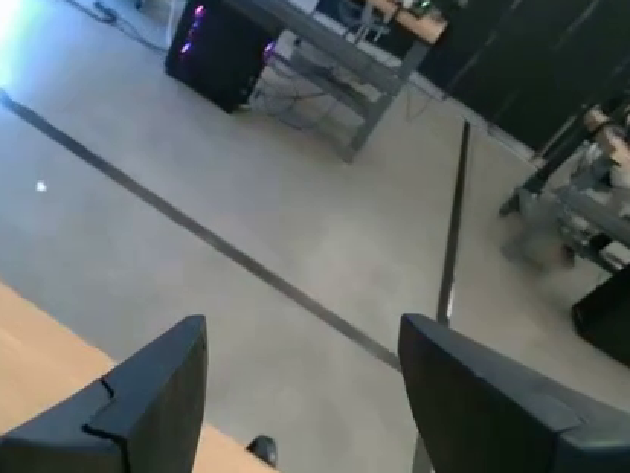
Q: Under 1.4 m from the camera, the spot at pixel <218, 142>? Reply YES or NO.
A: NO.
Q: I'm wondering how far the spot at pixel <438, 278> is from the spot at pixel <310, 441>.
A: 1.32 m.
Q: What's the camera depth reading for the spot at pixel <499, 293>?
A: 2.78 m.
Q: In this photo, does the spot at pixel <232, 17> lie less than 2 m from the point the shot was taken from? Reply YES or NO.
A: NO.
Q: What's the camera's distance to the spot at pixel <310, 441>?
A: 1.50 m.
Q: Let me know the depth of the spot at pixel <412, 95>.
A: 4.60 m.
